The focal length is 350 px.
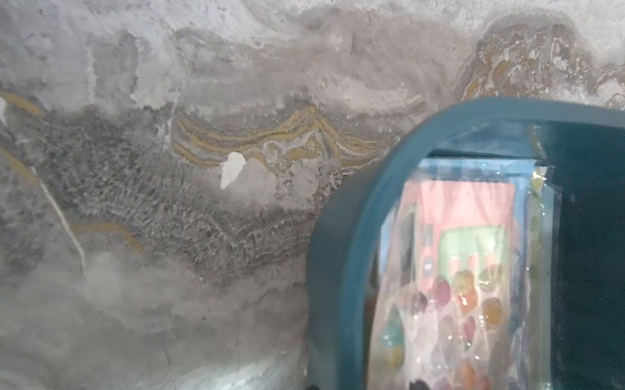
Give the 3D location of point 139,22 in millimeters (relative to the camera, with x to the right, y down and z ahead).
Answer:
(-53, -51, 120)

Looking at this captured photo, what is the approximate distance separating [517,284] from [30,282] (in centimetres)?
17.5

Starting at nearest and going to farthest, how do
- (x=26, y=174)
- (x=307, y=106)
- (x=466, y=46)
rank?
(x=26, y=174) < (x=307, y=106) < (x=466, y=46)

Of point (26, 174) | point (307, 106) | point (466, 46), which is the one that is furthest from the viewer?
point (466, 46)

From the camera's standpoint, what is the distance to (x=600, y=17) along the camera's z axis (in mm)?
188

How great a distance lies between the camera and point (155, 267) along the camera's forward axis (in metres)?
0.121

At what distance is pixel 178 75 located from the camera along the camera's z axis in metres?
0.123

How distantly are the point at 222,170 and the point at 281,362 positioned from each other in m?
0.070

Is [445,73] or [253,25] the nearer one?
[253,25]

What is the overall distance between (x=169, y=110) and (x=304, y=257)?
0.217ft

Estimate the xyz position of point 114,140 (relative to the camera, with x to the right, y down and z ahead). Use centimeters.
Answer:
(-5.9, -1.5, 11.8)

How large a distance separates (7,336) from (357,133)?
124mm

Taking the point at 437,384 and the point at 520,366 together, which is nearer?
the point at 437,384

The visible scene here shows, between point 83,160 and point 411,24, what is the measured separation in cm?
13.1

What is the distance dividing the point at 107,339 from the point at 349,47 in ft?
0.417

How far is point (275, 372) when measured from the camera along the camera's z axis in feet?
0.432

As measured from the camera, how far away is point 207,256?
125mm

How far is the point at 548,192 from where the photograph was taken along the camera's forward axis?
151 millimetres

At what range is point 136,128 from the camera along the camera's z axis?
0.120 meters

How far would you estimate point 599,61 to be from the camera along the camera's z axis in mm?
189

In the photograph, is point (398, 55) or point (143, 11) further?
point (398, 55)

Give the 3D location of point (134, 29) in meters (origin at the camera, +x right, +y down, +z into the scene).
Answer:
(-0.054, -0.048, 0.120)

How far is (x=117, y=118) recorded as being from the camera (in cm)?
11.8
